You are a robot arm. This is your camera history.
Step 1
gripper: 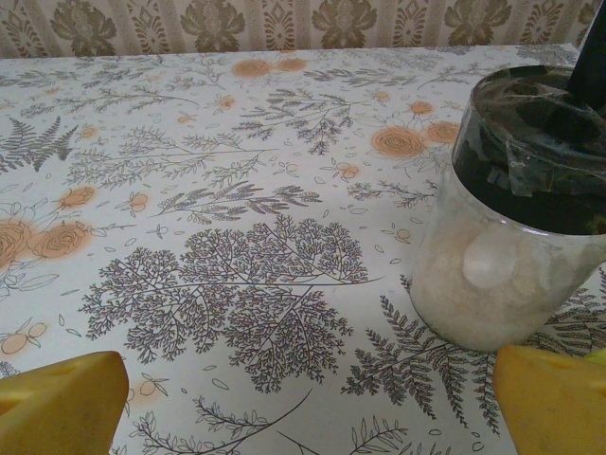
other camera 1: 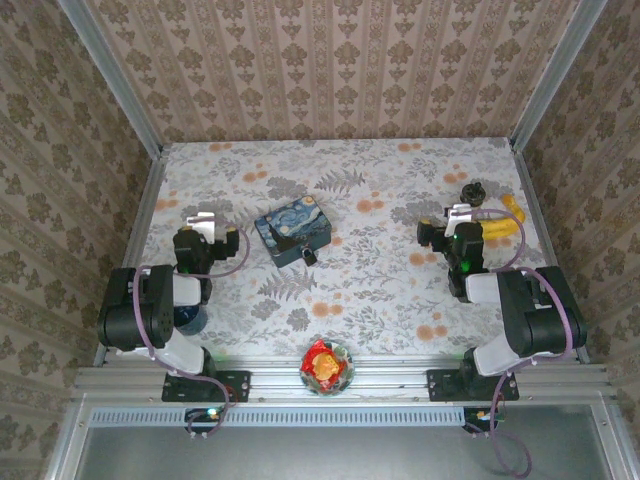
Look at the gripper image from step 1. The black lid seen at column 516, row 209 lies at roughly 113 mm from the camera.
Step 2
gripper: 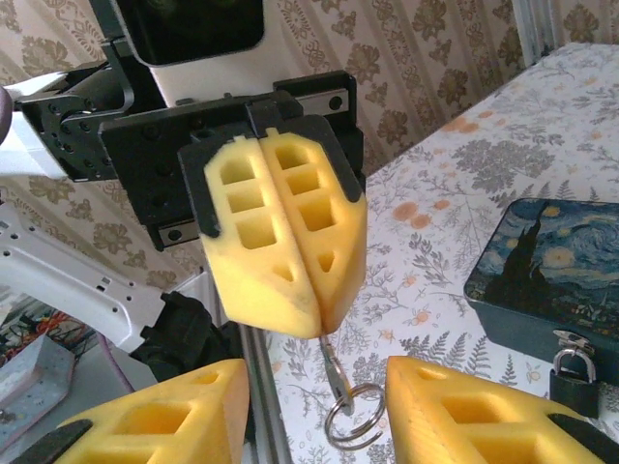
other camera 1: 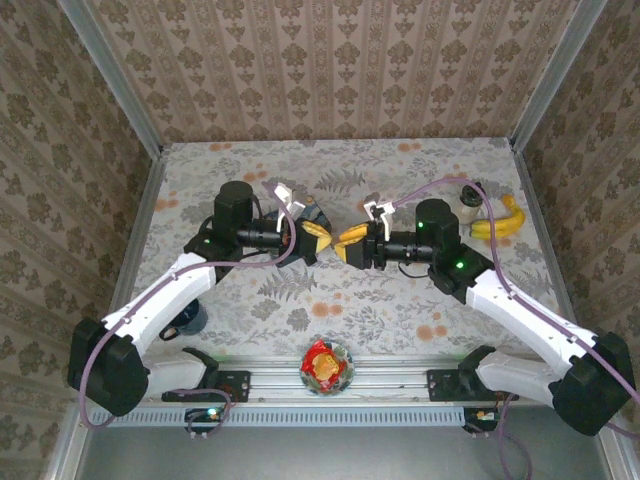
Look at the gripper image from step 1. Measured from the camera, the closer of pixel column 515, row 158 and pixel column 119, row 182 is pixel column 515, row 158.
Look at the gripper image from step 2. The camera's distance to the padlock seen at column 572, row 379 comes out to 284 mm.
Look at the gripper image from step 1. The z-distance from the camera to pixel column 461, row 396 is 162 mm.
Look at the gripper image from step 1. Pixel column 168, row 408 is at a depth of 162 mm.
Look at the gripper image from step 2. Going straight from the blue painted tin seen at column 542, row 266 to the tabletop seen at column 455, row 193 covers 247 mm.
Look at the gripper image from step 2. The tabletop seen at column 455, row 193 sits 543 mm from the camera.
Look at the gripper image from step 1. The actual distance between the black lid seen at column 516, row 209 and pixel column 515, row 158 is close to 17 mm.
